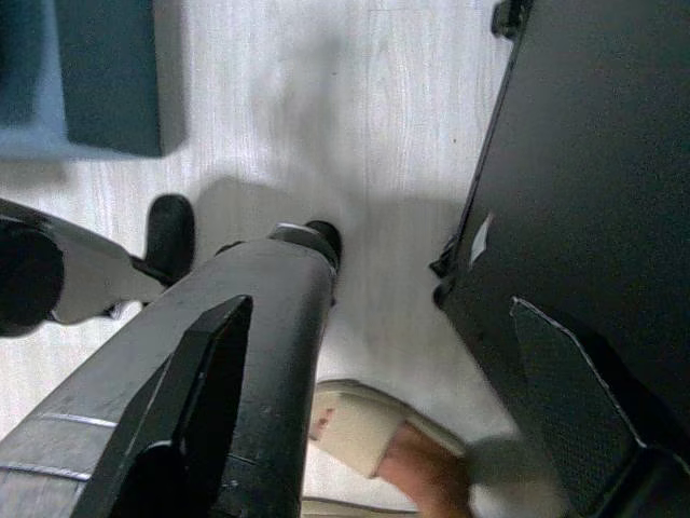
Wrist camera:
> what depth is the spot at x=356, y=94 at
57.5 cm
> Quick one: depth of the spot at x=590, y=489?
7.7 cm
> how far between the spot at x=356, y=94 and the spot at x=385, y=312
29.7 cm
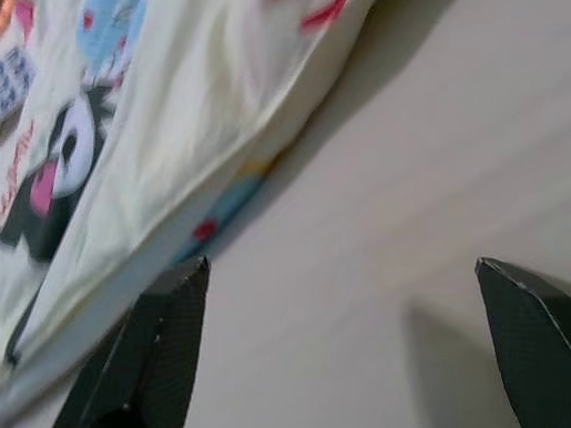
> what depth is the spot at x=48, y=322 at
24.7 cm
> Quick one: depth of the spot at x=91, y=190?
24.6 cm
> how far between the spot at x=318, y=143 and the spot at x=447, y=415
10.2 cm
